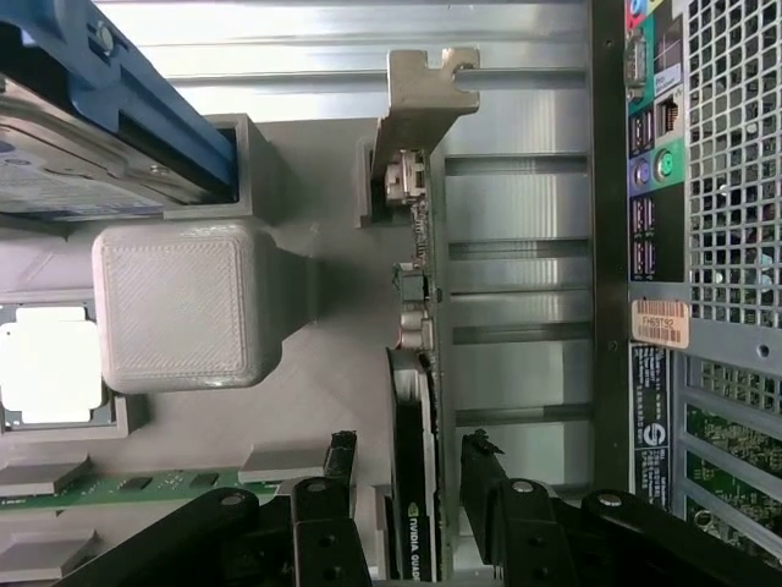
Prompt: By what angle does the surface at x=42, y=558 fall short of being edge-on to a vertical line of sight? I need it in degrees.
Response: 4 deg

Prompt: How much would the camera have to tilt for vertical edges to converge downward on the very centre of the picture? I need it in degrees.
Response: 5 deg

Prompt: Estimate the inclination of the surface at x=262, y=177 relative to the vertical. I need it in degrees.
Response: 7 deg

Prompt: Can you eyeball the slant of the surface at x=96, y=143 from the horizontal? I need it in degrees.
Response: 89 deg

